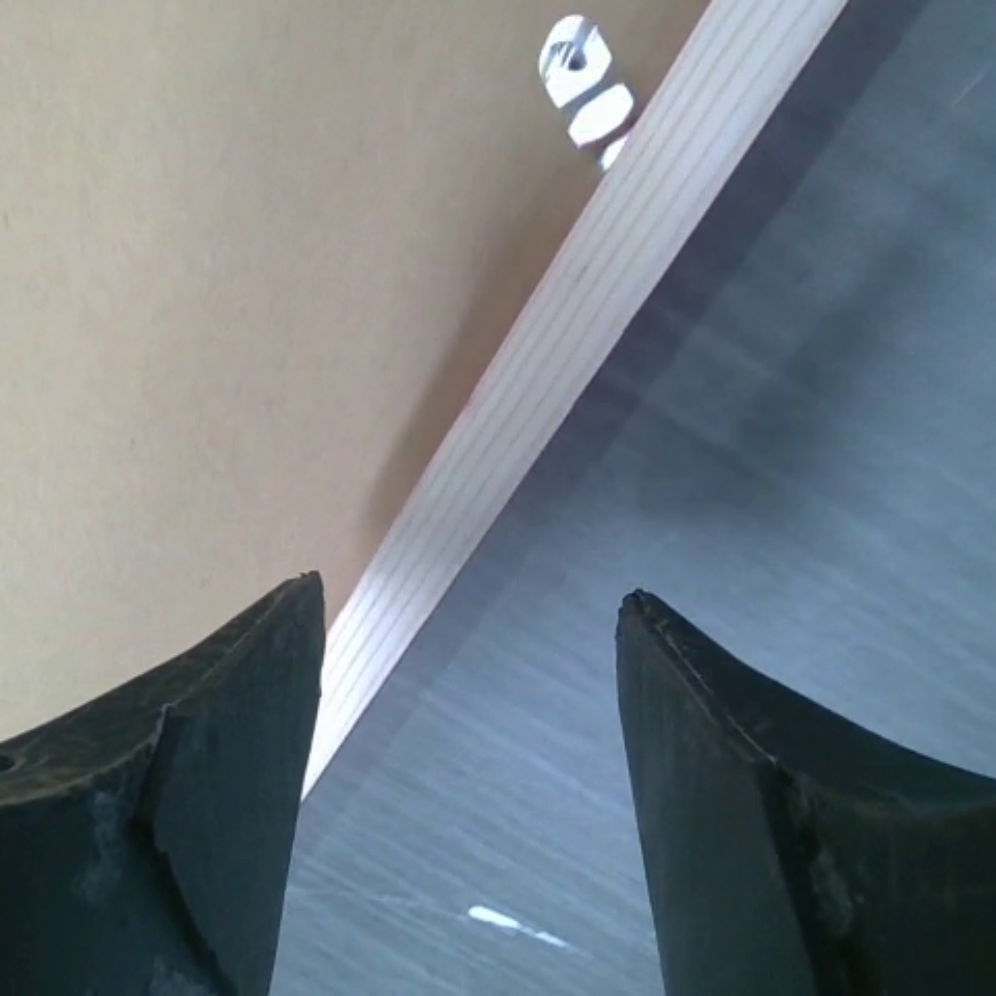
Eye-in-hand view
the rail at pixel <611, 268> left/right of gripper: right
gap fingertips the metal clip at pixel <588, 71> (centimeters): 8.5
axial distance tip to the rail at pixel <611, 268> (centimeters): 3.2
